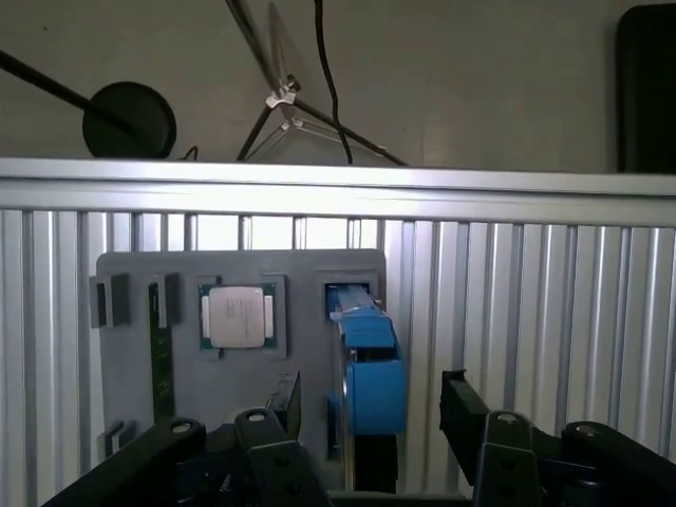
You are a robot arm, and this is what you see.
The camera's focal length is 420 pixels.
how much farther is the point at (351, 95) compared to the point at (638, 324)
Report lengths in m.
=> roughly 0.804 m
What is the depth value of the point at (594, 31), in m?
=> roughly 1.114 m
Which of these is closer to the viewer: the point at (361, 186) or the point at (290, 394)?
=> the point at (290, 394)
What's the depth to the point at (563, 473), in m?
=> roughly 0.104 m
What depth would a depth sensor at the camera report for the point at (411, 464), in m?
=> roughly 0.310 m
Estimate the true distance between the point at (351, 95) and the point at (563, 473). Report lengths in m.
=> roughly 1.122 m
